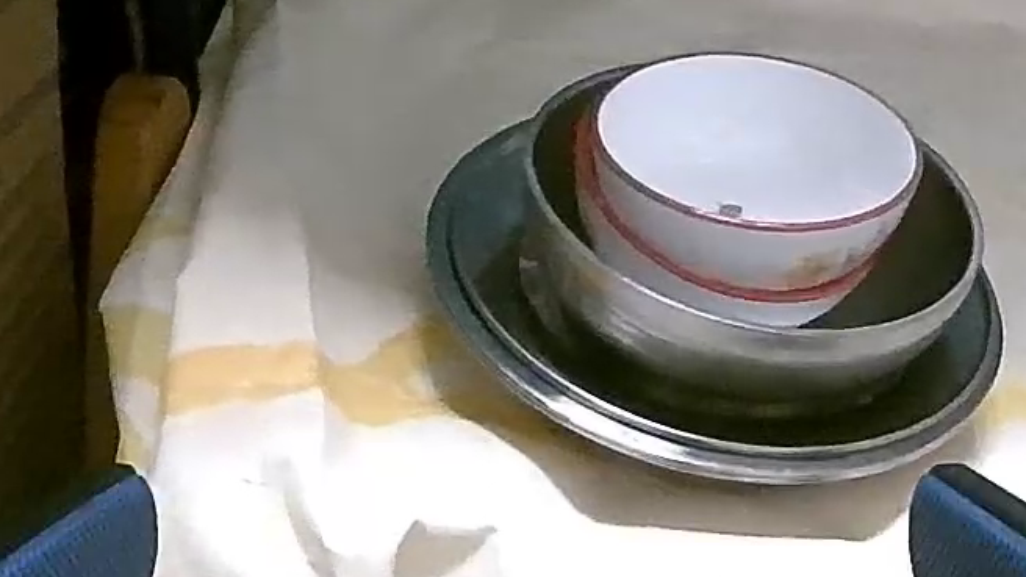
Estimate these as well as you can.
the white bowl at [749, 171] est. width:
8.2 cm
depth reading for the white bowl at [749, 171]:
29.3 cm
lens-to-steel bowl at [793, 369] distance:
27.1 cm
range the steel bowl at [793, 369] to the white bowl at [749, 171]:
5.3 cm
